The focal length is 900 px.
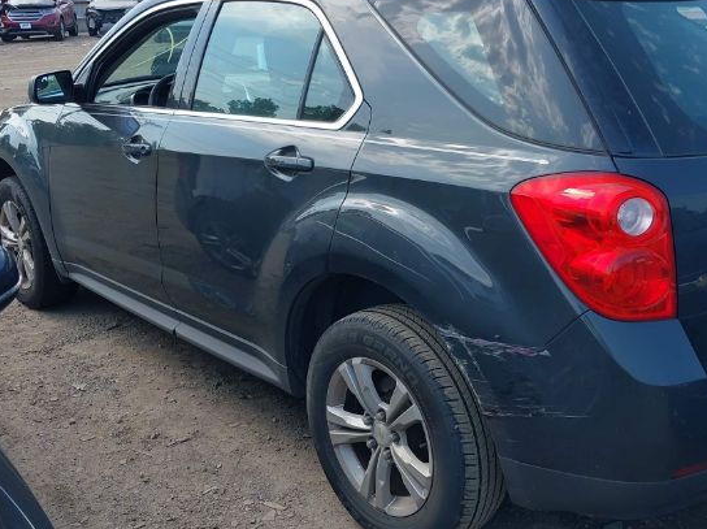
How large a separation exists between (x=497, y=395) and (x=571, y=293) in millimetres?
356

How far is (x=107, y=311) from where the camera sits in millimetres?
5001

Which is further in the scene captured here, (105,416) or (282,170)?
(105,416)

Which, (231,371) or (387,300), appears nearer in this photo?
(387,300)

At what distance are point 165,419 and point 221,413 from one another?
229 mm

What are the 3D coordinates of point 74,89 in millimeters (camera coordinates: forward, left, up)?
(4229, 1292, 816)

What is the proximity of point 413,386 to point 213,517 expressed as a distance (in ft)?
3.20

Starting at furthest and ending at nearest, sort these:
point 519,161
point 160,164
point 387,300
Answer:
point 160,164, point 387,300, point 519,161

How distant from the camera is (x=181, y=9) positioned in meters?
3.77

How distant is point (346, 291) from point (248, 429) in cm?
96

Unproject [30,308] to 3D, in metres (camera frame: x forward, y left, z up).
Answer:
(5.06, 1.77, -0.24)

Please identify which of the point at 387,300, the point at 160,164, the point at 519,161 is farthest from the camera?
the point at 160,164

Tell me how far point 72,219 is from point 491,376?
262 cm

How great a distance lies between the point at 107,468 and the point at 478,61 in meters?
2.07

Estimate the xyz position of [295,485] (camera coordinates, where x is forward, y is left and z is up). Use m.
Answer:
(3.29, 0.21, -0.80)

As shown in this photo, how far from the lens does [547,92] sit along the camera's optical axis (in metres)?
2.37

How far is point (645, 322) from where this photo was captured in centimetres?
223

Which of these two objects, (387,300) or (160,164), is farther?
(160,164)

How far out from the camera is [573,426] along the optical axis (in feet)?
7.57

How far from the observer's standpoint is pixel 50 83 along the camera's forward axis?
14.1 ft

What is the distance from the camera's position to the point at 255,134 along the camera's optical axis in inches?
125

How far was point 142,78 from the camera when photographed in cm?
424

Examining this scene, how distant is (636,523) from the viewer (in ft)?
9.92
